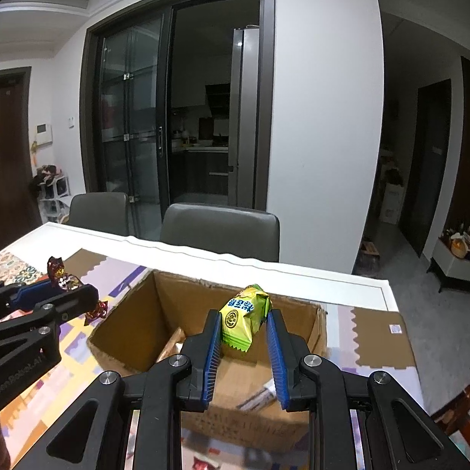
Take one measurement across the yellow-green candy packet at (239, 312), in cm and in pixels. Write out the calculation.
Real size ≈ 2.0 cm
Edge pixels: (225, 305), (260, 324)
Apparent size = sqrt((260 - 225)^2 + (324 - 305)^2) = 40 px
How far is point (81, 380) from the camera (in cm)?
27.4
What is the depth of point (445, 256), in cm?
152.5
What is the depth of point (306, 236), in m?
1.348
